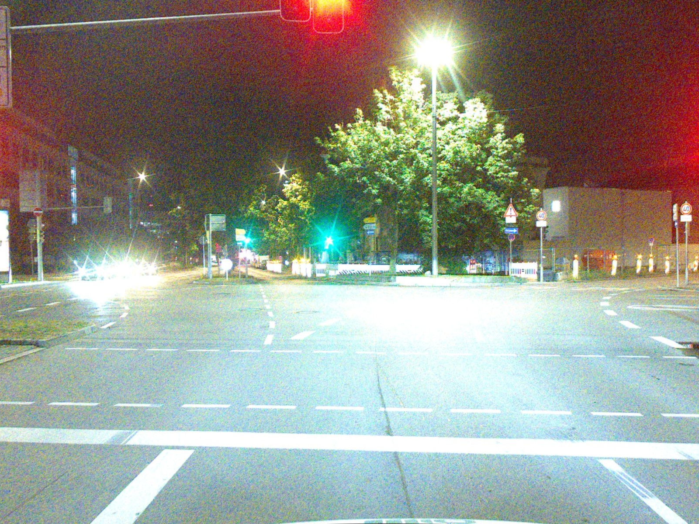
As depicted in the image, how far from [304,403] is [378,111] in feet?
125

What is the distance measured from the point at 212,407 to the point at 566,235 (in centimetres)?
7121

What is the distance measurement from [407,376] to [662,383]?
318cm

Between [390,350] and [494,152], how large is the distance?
3379cm

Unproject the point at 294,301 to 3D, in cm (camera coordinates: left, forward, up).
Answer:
(190, 2456, -131)

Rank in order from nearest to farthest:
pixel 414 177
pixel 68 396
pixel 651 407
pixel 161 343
pixel 651 407
pixel 68 396
pixel 161 343
pixel 414 177

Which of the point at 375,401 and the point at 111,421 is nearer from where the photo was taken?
the point at 111,421

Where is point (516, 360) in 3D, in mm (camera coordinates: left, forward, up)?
(-2526, 10594, -1414)

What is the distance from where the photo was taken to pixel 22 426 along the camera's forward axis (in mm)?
6595

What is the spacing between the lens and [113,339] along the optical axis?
44.9ft

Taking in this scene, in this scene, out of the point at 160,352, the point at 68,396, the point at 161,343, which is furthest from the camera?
the point at 161,343

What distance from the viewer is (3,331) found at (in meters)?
13.7

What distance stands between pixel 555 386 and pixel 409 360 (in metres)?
2.63

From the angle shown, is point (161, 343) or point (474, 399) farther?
point (161, 343)

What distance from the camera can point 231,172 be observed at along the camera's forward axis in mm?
59600

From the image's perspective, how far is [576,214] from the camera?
74.2 m

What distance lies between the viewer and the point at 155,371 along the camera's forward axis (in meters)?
9.76

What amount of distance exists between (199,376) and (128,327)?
7582 millimetres

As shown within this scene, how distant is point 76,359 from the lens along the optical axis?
1087 centimetres

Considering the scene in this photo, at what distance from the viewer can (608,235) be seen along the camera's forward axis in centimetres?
7661

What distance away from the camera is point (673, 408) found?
23.4 feet

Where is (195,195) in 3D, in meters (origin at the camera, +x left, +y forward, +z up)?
(12.73, 59.10, 5.27)

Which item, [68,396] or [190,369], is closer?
[68,396]
